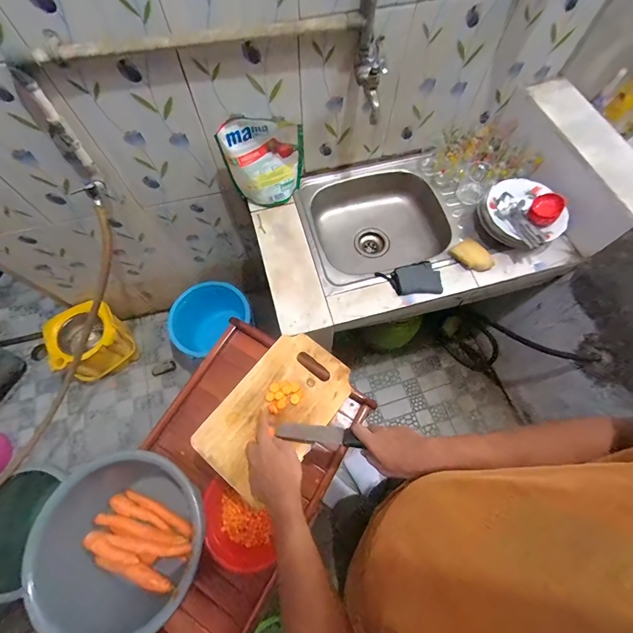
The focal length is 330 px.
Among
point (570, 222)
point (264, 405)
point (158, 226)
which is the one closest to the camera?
point (264, 405)

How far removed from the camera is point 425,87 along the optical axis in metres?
0.846

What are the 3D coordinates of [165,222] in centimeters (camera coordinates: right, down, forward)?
(-46.7, -28.9, 102.4)

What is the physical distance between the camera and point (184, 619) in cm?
66.3

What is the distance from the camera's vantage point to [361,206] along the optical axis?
108.4 centimetres

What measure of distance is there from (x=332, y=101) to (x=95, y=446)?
1464mm

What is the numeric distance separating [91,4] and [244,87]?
282 mm

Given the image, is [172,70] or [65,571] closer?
[65,571]

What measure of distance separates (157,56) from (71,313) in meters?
1.019

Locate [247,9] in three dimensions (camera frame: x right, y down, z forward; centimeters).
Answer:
(-12.4, -55.7, 60.2)

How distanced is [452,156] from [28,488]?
1735 mm

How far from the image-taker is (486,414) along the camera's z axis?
4.667ft

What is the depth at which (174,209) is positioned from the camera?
985mm

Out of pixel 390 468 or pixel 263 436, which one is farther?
pixel 263 436

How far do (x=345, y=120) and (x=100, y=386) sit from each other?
1436mm

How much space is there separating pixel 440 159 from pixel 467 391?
0.972 metres

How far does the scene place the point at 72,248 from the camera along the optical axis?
1.039m

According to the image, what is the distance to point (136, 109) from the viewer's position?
0.723 meters

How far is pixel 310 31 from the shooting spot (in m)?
0.657

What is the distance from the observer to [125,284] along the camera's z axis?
1265 mm

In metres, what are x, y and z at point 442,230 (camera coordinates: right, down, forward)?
(0.380, -0.259, 1.004)

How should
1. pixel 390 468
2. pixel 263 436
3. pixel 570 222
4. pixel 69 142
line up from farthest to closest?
pixel 570 222 > pixel 69 142 > pixel 263 436 > pixel 390 468

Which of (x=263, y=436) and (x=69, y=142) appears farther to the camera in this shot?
(x=69, y=142)
